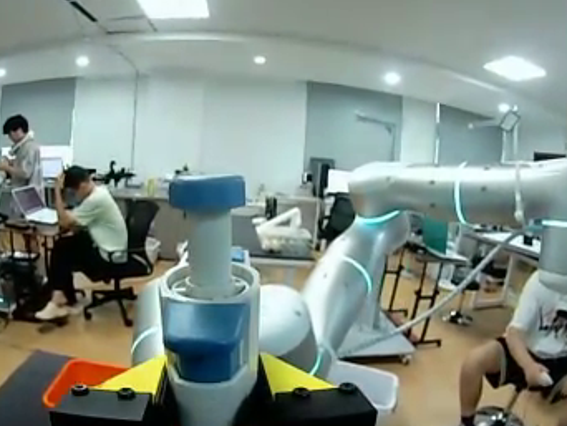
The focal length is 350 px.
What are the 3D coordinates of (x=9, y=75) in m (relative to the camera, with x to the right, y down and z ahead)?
(-4.077, -2.240, 3.891)

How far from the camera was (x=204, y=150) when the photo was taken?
16.613 feet

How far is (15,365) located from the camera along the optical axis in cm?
149.1

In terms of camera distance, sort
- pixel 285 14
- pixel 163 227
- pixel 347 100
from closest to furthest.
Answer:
pixel 285 14 → pixel 163 227 → pixel 347 100

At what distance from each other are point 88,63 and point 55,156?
5.616 ft

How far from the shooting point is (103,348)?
1.927 m

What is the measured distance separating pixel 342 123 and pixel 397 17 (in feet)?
9.022

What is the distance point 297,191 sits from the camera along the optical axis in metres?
5.434

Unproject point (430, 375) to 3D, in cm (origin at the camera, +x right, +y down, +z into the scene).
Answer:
(105.8, 107.4, 209.1)

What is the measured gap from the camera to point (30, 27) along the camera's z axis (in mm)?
2530

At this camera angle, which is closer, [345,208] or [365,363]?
[365,363]

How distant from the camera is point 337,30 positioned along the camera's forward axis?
325.4cm

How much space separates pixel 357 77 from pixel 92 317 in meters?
4.501

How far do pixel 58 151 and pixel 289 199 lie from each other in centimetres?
370.2

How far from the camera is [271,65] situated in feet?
14.741

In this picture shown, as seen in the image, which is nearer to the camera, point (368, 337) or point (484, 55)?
point (368, 337)

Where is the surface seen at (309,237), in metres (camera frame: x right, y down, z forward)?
(0.170, 0.161, 2.304)

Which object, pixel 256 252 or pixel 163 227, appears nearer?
pixel 256 252

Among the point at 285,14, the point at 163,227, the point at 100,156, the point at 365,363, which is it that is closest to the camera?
the point at 365,363

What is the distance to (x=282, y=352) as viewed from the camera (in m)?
0.372

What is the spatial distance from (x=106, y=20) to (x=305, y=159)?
3.478m

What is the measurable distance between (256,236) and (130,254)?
0.962m

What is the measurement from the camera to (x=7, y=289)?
1.943 m
